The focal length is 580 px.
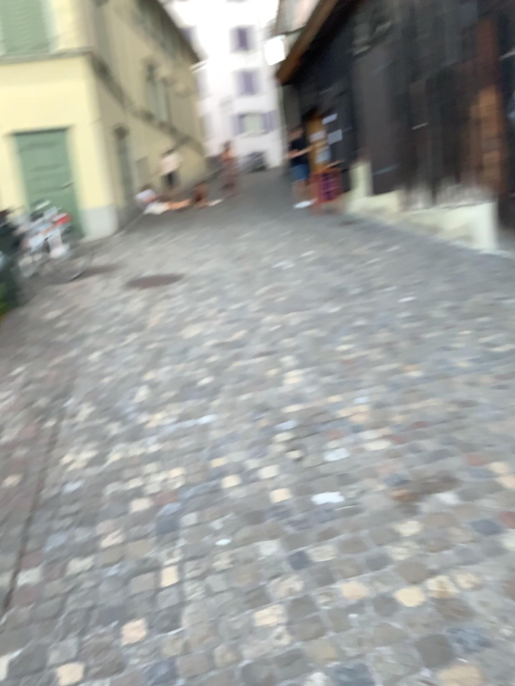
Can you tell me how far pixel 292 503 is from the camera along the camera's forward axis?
230cm

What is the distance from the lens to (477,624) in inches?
63.5

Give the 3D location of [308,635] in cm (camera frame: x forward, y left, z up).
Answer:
(165, -15, -86)

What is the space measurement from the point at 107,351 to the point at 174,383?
1113mm

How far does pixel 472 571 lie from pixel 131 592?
111 cm

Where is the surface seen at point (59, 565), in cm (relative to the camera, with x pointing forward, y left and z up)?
(212, 73, -85)

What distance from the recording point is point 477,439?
262cm

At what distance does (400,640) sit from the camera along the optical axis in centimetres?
159

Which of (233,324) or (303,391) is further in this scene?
(233,324)

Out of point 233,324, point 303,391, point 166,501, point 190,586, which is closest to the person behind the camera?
point 190,586

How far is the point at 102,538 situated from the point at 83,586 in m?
0.26

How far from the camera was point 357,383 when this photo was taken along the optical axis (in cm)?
344

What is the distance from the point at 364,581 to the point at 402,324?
2869 mm

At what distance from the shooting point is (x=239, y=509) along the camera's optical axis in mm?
2311

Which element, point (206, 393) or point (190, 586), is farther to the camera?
point (206, 393)

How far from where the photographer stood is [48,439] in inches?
126

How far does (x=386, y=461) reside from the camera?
253 cm

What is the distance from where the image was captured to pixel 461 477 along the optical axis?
2.34 m

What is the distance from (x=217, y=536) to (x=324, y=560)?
43 cm

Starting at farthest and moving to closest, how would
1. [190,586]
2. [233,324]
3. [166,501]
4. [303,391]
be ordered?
[233,324]
[303,391]
[166,501]
[190,586]

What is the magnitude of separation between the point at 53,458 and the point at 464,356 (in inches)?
98.2

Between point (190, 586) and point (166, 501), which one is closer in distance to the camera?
point (190, 586)

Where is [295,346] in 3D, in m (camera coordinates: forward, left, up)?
(4.25, -0.28, -0.08)
